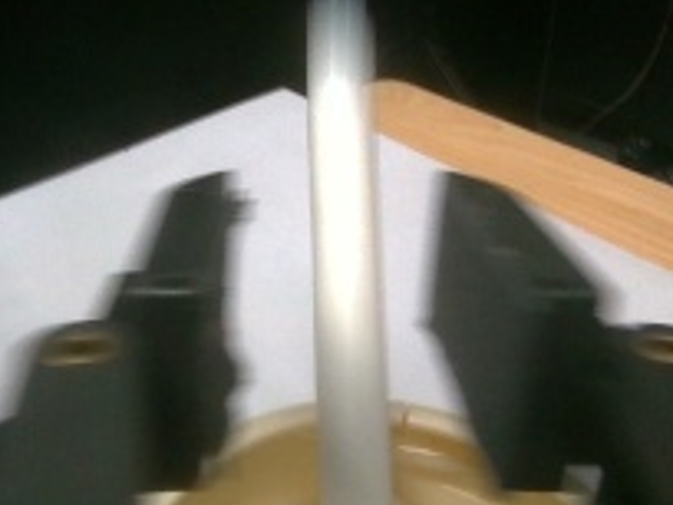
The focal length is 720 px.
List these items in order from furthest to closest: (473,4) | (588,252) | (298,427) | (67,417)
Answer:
(473,4)
(588,252)
(298,427)
(67,417)

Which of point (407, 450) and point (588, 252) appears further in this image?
point (588, 252)

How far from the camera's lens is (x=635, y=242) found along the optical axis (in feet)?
1.236

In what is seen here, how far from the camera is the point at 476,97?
1.578 m

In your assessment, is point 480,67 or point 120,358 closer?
point 120,358

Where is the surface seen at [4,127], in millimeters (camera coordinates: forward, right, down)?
(691, -337, -127)

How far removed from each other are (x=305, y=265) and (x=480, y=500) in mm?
197

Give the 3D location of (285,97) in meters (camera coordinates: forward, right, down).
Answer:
(0.486, -0.036, -0.107)

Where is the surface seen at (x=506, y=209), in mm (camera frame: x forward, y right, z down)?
(86, 20, -5)

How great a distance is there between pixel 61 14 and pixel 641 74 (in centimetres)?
105.3

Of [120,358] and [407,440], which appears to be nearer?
[120,358]

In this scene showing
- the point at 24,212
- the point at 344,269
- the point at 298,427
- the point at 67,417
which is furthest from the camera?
the point at 24,212

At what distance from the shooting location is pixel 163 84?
2.679ft

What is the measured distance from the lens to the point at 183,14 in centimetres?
80.1

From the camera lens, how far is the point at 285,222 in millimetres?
366

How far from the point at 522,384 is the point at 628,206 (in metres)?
0.362

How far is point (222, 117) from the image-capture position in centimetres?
46.5

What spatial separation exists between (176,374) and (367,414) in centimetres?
2.5

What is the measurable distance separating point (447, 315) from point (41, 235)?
32.0 centimetres

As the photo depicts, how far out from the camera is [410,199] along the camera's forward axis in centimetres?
37.9

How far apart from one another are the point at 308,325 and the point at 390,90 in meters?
0.281

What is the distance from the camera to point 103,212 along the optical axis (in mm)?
378

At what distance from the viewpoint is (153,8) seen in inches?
30.21
